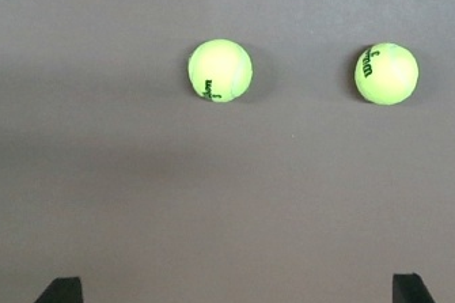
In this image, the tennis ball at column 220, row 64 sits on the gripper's left.
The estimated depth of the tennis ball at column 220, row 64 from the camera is 54 cm.
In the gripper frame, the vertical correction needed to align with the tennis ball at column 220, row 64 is 5 cm up.
